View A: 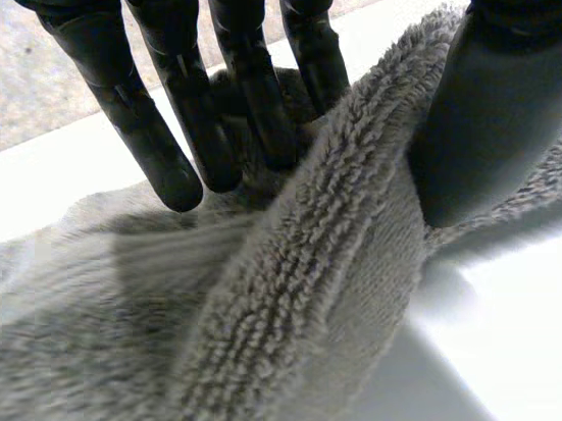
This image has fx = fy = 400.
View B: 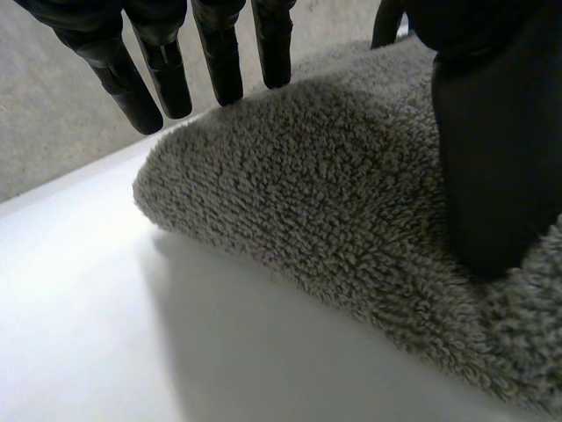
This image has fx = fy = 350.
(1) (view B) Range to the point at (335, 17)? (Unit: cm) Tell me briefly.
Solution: 74.5 cm.
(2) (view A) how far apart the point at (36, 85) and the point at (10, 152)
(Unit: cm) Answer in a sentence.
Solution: They're about 9.2 cm apart.
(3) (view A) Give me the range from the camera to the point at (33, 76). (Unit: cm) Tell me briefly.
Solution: Approximately 52.5 cm.
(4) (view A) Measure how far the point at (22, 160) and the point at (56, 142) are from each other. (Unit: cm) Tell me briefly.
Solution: roughly 4.3 cm
